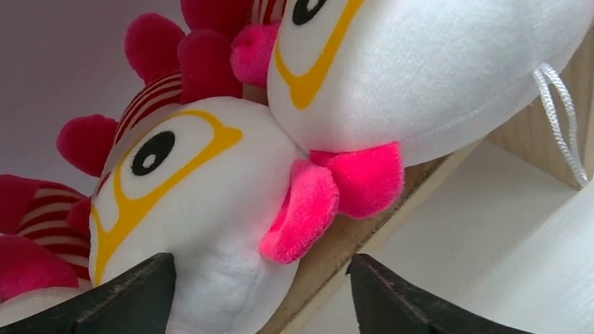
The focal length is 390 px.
The gripper needs to line up with the toy at pixel x=399, y=66; what side-to-side move does that take?
(A) 4.2 centimetres to the left
(B) 4.2 centimetres to the right
-> B
How much more must the gripper move forward for its fingers to be level with the toy at pixel x=399, y=66?
(A) 4.6 centimetres
(B) 2.3 centimetres
-> B
